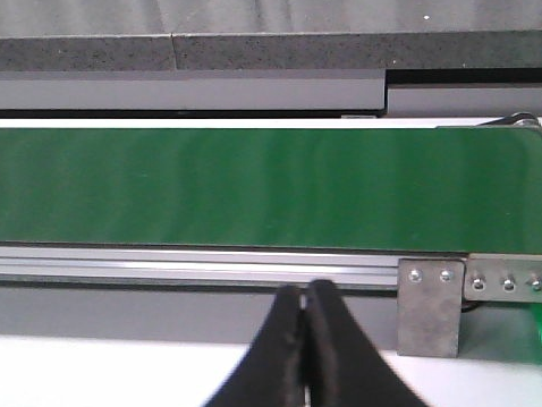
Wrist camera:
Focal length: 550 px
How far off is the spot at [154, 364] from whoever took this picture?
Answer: Around 34.0 cm.
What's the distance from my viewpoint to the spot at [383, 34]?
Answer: That's 53.7 cm.
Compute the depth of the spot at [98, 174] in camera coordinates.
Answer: I'd estimate 39.8 cm.
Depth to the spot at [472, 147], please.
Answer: Roughly 37.9 cm.
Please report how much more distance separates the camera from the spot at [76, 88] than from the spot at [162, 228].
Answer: Just about 29.7 cm.
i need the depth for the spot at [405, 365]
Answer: The depth is 31.9 cm.
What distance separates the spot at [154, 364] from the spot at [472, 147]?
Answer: Straight line: 25.0 cm.
